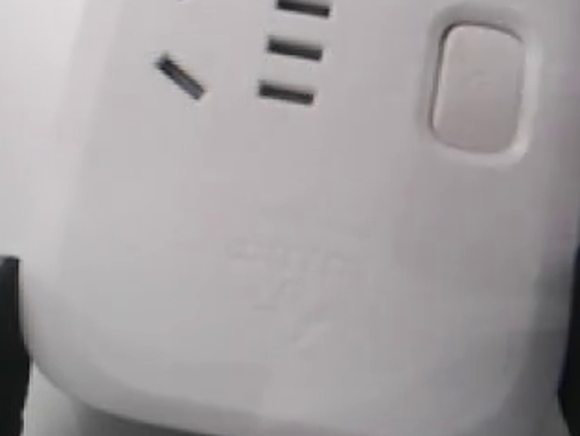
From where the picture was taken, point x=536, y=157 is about 11.1 cm away.
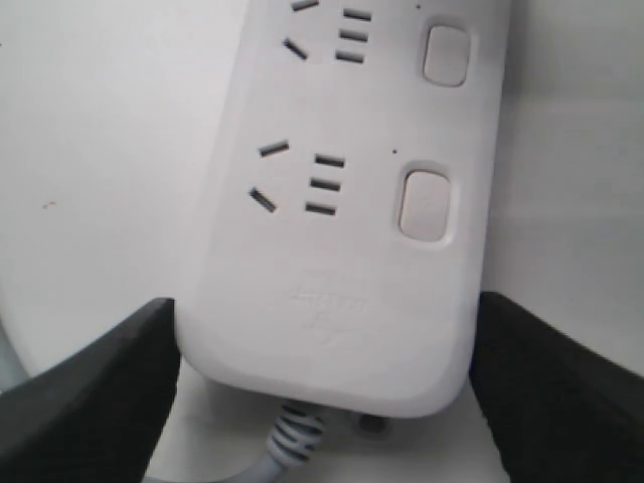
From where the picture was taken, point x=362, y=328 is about 10.6 cm away.
